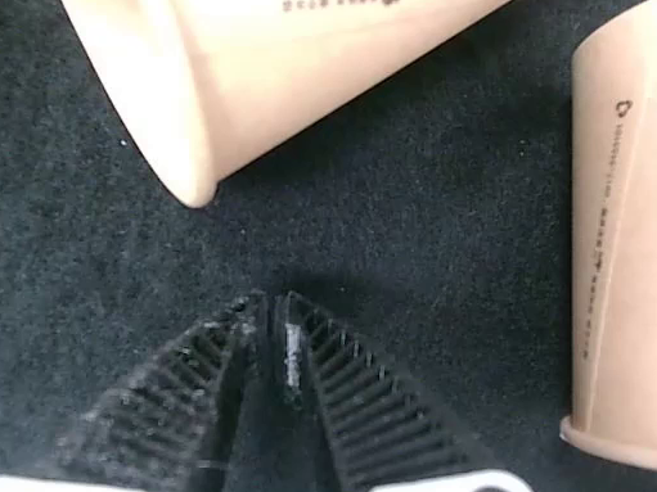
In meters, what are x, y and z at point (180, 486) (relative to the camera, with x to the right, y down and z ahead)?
(-0.021, 0.034, 0.083)

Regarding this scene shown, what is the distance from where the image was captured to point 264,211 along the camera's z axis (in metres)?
0.161

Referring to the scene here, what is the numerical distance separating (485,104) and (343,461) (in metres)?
0.119

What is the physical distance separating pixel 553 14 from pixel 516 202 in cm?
5.8

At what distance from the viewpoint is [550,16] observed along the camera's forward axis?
17.5 centimetres

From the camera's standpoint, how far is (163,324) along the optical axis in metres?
0.157

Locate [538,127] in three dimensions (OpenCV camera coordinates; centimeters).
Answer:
(6.1, -3.5, 17.4)

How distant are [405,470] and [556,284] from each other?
0.103 meters

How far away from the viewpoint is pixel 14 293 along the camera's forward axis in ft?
0.501

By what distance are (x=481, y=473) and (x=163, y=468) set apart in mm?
45

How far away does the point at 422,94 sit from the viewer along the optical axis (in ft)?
0.553

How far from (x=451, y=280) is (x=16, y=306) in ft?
0.390

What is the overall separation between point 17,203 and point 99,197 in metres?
0.021

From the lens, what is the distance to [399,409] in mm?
99

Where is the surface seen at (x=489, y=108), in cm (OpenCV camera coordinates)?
(4.7, -4.0, 17.1)

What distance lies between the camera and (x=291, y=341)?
12.6 cm

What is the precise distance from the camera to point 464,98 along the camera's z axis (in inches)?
6.71

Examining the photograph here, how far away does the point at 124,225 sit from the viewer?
0.517 feet
